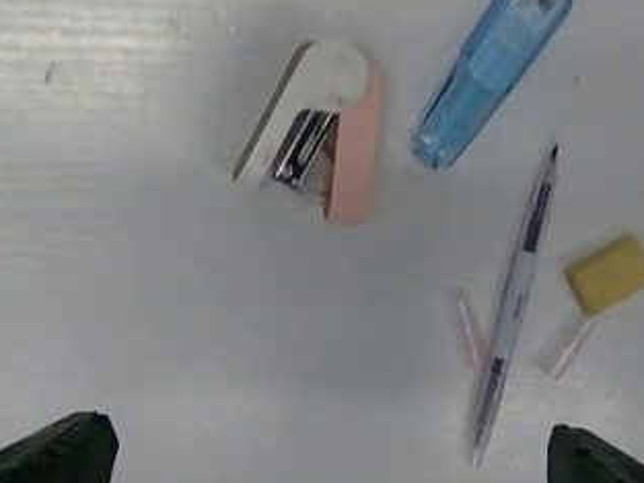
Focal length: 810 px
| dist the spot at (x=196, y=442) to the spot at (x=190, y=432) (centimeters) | 0.6 |
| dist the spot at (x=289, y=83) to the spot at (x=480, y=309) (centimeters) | 12.9 |
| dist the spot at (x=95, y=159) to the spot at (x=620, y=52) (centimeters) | 21.5 |
